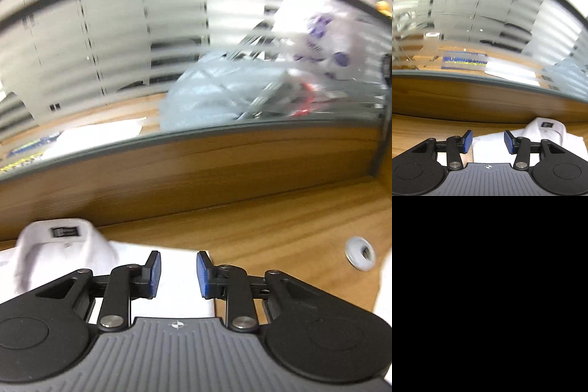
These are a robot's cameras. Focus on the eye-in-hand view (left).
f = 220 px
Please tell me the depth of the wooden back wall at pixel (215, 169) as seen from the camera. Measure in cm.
36.1cm.

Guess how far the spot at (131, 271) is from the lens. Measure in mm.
99mm.

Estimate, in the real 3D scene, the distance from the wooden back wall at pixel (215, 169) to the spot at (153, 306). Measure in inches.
9.0in.

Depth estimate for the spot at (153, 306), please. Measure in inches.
11.3in.

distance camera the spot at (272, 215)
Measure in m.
0.396m.

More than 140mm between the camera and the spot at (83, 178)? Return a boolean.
True

